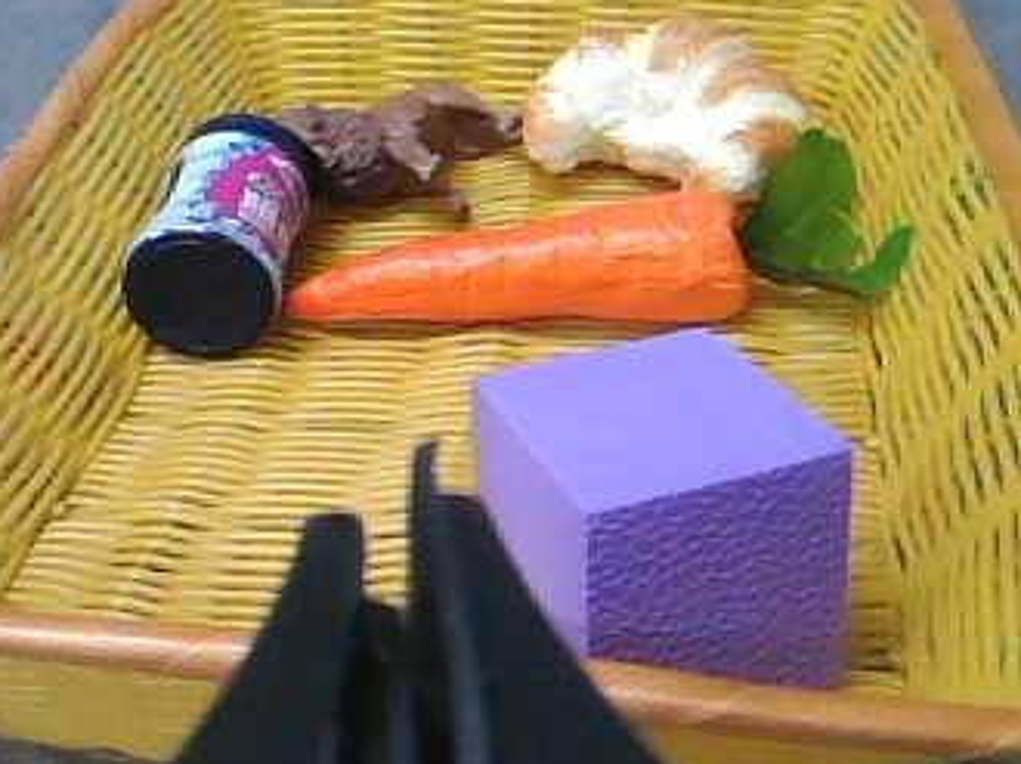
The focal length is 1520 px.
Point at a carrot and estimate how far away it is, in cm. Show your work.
Location: (660, 258)
Edge pixels: (366, 255), (744, 255)
Size in pixels = 744 - 366 = 378 px
True size ≈ 11.3 cm
Depth = focal length * true size / size in pixels = 1520 * 11.3 / 378 = 45.4 cm
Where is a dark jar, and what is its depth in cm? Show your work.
Location: (205, 264)
Edge pixels: (158, 212), (285, 254)
Size in pixels = sqrt((285 - 158)^2 + (254 - 212)^2) = 134 px
True size ≈ 3.9 cm
Depth = focal length * true size / size in pixels = 1520 * 3.9 / 134 = 44.2 cm
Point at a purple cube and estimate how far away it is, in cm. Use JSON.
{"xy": [666, 490], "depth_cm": 29.3}
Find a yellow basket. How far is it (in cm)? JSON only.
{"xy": [13, 511], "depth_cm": 38.6}
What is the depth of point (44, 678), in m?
0.285
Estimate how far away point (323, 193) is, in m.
0.520
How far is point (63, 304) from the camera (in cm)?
44.7
